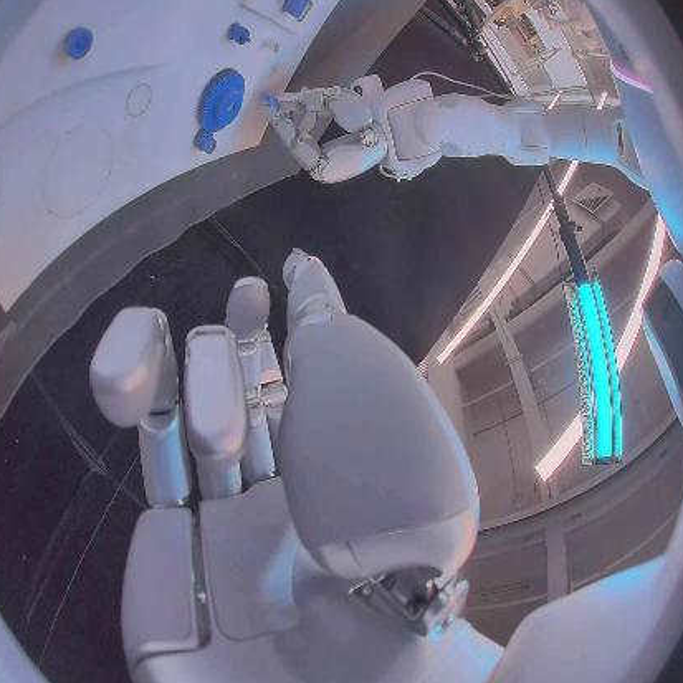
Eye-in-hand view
Q: Please estimate how far the surface at [387, 305] lies from the surface at [272, 230]. Answer in inches. Return JSON.
A: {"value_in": 29.7}
Q: I want to know how far the surface at [387, 305] is from the camera. Answer in inches. Return JSON.
A: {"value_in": 53.3}
Q: Estimate how far from the lens the surface at [272, 230] is. Answer in inches. Return JSON.
A: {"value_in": 40.9}
Q: Where along the depth axis is the surface at [161, 191], counting from the camera (inches)? Return JSON.
A: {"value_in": 7.3}
Q: between the surface at [420, 353] and the surface at [197, 187] which is further from camera
Return JSON.
A: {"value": "surface at [420, 353]"}
Q: Please give distance of the surface at [197, 187] from the surface at [161, 191]. Answer in inches. Return JSON.
A: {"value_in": 3.1}
